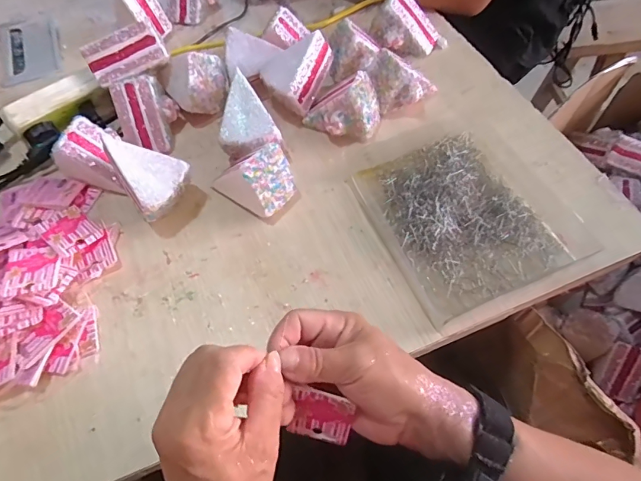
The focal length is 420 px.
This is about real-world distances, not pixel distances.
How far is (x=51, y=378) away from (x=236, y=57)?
412mm

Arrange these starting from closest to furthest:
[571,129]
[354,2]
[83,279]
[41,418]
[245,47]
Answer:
[41,418] < [83,279] < [245,47] < [354,2] < [571,129]

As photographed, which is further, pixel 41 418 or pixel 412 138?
pixel 412 138

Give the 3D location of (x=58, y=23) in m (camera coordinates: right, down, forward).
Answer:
(-0.427, -0.354, 0.682)

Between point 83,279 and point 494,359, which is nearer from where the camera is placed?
point 83,279

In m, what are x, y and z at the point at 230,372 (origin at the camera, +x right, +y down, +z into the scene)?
(-0.049, 0.073, 0.230)

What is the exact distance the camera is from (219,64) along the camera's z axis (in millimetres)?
524

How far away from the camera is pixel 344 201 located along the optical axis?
1.539ft

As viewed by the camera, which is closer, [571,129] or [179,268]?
[179,268]

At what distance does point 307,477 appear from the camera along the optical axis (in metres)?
0.671

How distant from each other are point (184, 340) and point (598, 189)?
473mm

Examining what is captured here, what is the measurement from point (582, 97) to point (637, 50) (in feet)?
2.565

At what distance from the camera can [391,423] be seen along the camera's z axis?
0.278 metres

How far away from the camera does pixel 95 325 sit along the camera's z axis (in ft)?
1.323

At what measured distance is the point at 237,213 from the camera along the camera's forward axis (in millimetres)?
463

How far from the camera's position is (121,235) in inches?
18.08

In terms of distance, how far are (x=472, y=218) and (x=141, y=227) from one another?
0.359 m

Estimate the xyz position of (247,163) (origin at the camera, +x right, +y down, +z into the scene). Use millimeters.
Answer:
(-72, -76, 415)

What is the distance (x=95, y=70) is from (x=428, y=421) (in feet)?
1.726

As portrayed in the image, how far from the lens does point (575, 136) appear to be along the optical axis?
823 millimetres

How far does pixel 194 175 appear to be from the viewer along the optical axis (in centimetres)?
50.0

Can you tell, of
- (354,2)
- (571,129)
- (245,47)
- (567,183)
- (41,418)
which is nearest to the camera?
(41,418)

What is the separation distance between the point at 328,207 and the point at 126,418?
0.921ft
